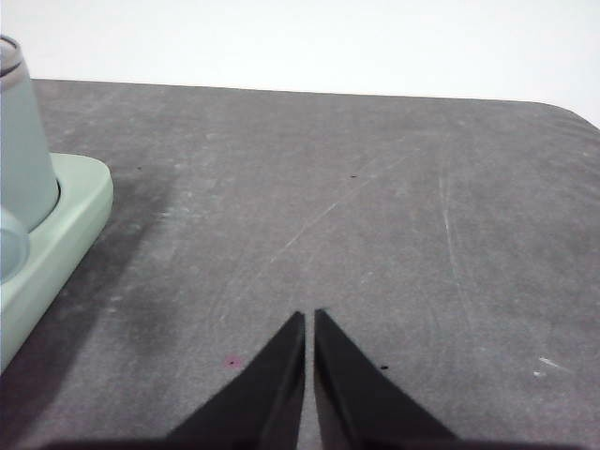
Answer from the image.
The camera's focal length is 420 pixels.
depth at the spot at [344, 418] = 3 inches
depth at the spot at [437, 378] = 10 inches
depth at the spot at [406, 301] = 12 inches
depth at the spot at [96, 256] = 13 inches
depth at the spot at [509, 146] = 21 inches
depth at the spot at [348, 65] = 26 inches
